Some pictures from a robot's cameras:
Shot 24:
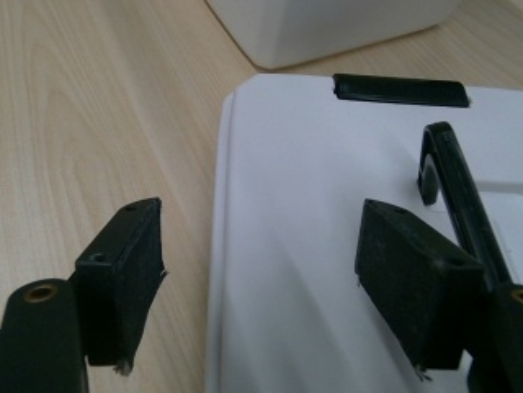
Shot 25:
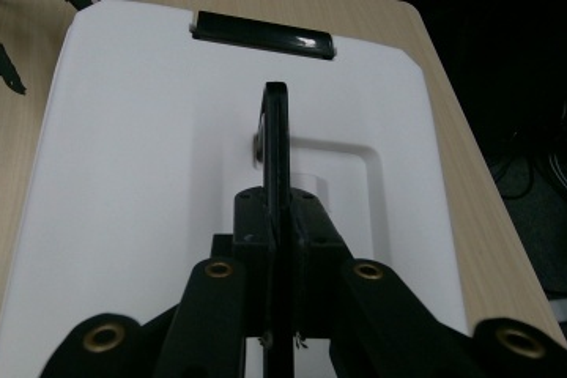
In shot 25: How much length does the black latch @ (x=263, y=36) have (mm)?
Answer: About 65 millimetres.
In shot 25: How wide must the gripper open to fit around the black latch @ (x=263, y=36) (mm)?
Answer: That'd be about 12 millimetres.
